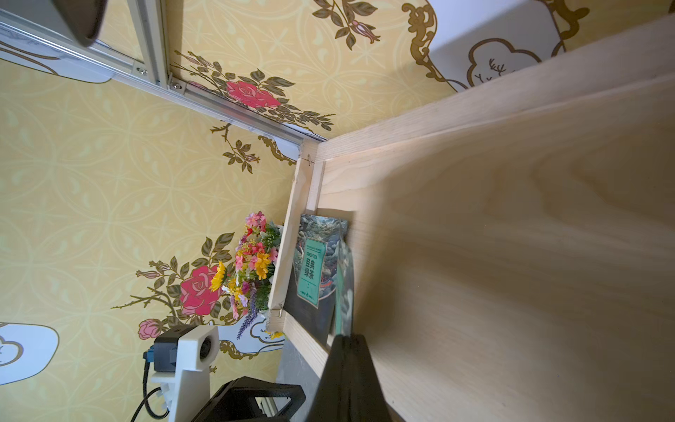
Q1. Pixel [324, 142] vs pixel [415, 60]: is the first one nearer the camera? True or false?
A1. true

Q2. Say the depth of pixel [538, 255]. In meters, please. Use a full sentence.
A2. The camera sees pixel [538, 255] at a depth of 0.090 meters.

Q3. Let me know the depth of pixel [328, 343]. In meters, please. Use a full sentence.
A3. Along the camera's viewing axis, pixel [328, 343] is 0.173 meters out.

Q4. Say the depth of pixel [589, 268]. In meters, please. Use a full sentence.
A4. The camera sees pixel [589, 268] at a depth of 0.079 meters.

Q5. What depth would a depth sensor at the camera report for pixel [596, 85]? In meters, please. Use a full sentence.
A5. The scene depth at pixel [596, 85] is 0.083 meters.

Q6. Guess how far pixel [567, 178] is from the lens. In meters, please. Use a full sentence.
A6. The camera is separated from pixel [567, 178] by 0.087 meters.

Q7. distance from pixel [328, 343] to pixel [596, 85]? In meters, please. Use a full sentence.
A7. Between pixel [328, 343] and pixel [596, 85], the distance is 0.187 meters.

